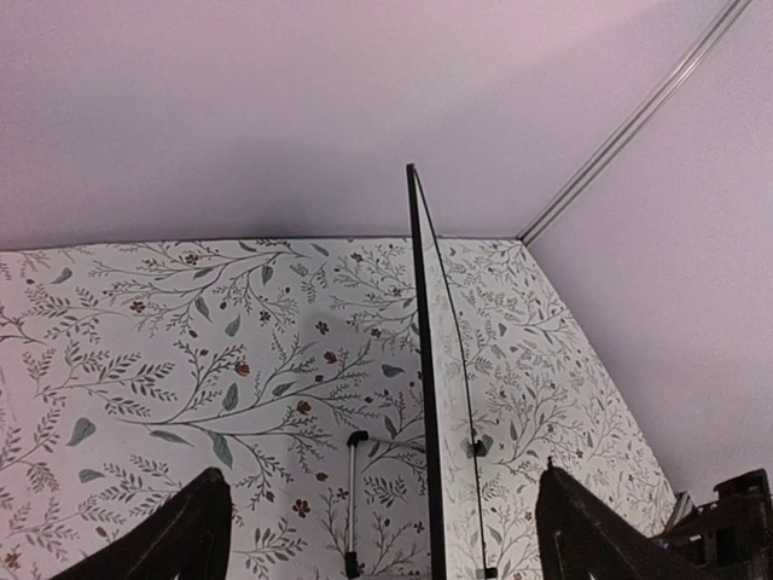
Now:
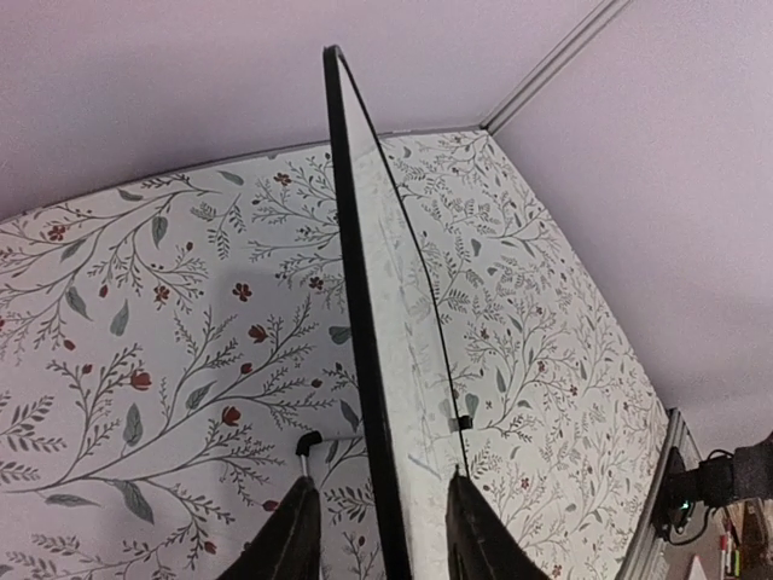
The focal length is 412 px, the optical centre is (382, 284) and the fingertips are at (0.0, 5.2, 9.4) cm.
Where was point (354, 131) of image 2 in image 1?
[423, 227]
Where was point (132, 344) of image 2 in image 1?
[239, 344]
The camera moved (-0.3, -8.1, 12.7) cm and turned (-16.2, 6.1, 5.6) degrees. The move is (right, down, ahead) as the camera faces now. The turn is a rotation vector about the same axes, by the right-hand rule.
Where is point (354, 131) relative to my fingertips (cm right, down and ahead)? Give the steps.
In image 1: (423, 227)
Lens distortion: too large to triangulate
Estimated depth ≈ 14.7 cm
Right of the camera ≈ -1.1 cm
Down from the camera ≈ -5.7 cm
Offset = (right, down, depth) - fingertips = (-1.1, -5.7, 14.7) - (0.0, 5.2, 9.4) = (-1.1, -10.9, 5.3) cm
Would closing now pinch that exact spot? no
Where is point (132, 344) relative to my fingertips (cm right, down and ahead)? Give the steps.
In image 1: (239, 344)
Lens distortion: noticeable, but triangulation still works here
With the camera's turn undone = (239, 344) rotated by (16.2, -6.1, -5.6) degrees = (190, 243)
Disparity in y = 243 - 344 = -101 px
Pixels from centre = 243 - 284 = -41 px
Depth = (focal length × move down - pixels from centre × move ahead) / disparity = (412 × (-8.1) - (-41) × 12.7) / (-101) = (-3337.2 - (-520.7)) / (-101) = -2816.5 / (-101) = 27.9 cm
Right of the camera ≈ -19.5 cm
Down from the camera ≈ 4.7 cm
Offset = (right, down, depth) - fingertips = (-19.5, 4.7, 27.9) - (0.0, 5.2, 9.4) = (-19.5, -0.5, 18.5) cm
Would closing now pinch that exact spot? no
